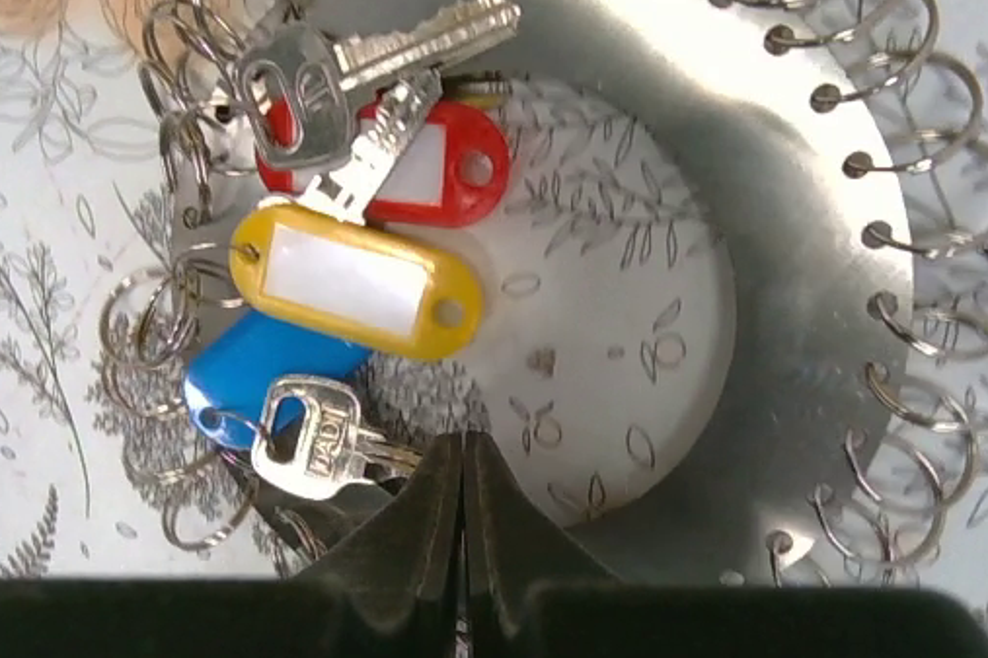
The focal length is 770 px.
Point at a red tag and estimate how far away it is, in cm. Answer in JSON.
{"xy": [441, 168], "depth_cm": 13.6}
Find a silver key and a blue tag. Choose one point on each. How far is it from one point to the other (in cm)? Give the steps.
Silver key: at (334, 61), depth ~ 13.3 cm
Blue tag: at (236, 392), depth ~ 15.1 cm
Gap across the image ~ 6.3 cm
Depth gap = 15.1 - 13.3 = 1.8 cm
Total distance = sqrt(gap across the image**2 + depth gap**2) = sqrt(6.3**2 + 1.8**2) = 6.6 cm
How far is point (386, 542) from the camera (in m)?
0.090
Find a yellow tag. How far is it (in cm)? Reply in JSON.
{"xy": [357, 281], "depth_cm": 14.2}
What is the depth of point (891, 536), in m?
0.137
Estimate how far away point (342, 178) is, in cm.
13.9
